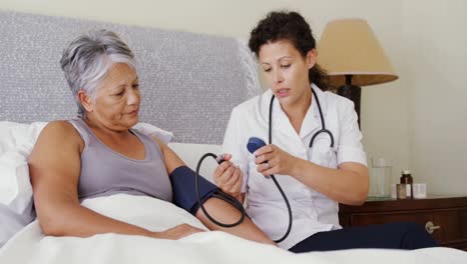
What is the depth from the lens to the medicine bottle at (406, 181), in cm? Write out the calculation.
Opposite edges: (407, 169), (407, 196)
True size across the view ≈ 11.0 cm
Size in the image = 196 − 169 = 27 px
Focal length ≈ 570 px
Distance = focal length × true size ÷ size in the image = 570 × 11.0 ÷ 27 = 232.2 cm
